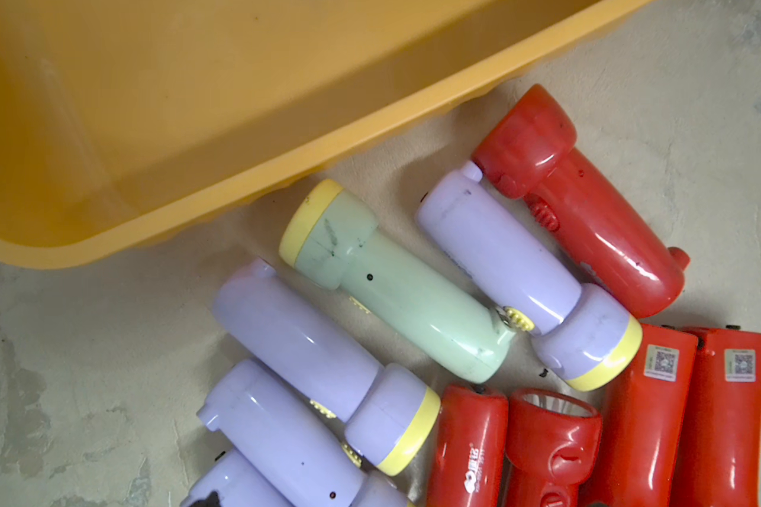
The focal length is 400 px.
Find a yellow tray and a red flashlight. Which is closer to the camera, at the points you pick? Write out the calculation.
Yellow tray: pixel (100, 97), depth ≈ 21.3 cm
Red flashlight: pixel (526, 157), depth ≈ 18.6 cm
Comparison: 18.6 < 21.3
Answer: red flashlight
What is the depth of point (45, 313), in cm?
22.1
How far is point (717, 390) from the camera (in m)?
0.198
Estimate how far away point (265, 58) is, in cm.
21.3
